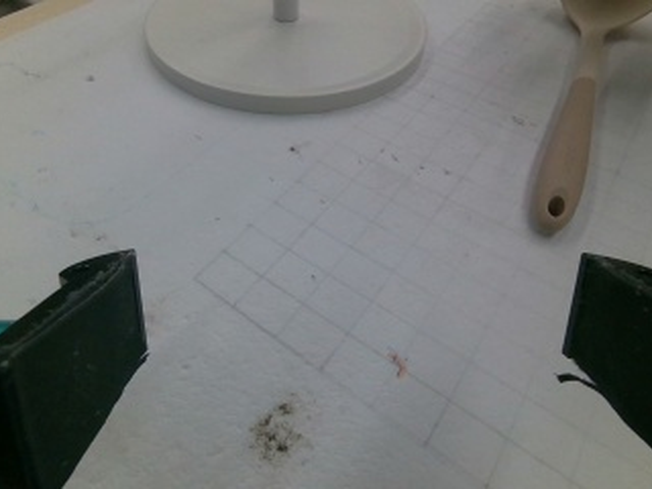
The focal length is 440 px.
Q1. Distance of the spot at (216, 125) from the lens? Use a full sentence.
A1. The estimated depth of the spot at (216, 125) from the camera is 26.9 cm.

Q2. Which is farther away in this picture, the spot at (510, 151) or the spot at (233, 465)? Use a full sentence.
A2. When the spot at (510, 151) and the spot at (233, 465) are compared by camera distance, the farther is the spot at (510, 151).

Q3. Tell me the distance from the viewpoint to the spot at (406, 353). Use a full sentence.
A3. The camera sees the spot at (406, 353) at a depth of 18.5 cm.

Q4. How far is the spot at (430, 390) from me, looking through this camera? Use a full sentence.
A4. The spot at (430, 390) has a depth from the camera of 17.7 cm.

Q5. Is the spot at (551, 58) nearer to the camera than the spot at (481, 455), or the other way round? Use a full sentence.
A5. Comparing how far the spot at (481, 455) and the spot at (551, 58) are from the camera, the nearer is the spot at (481, 455).

